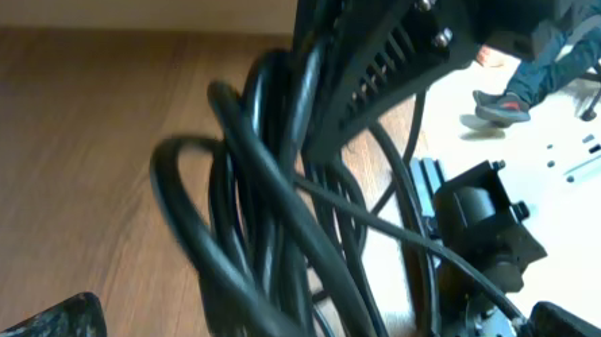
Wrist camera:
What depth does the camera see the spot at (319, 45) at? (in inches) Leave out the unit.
5.6

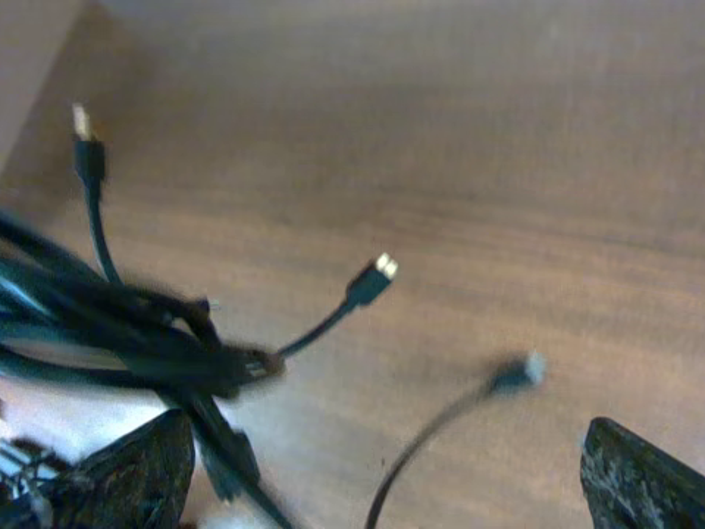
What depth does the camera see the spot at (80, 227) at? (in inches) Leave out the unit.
27.9

